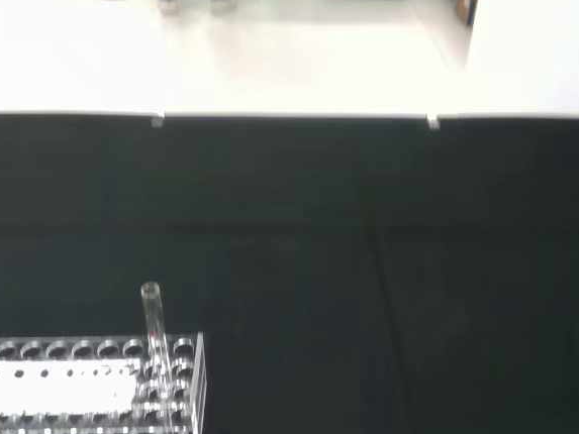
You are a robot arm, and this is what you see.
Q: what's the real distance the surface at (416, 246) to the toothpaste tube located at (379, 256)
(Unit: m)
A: Can't see any toothpaste tube.
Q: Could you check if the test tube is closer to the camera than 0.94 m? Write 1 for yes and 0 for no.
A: 1
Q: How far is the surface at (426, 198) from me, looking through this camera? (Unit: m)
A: 0.934 m.
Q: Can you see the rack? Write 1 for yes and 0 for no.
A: 1
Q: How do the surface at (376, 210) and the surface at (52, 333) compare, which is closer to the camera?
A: The surface at (52, 333).
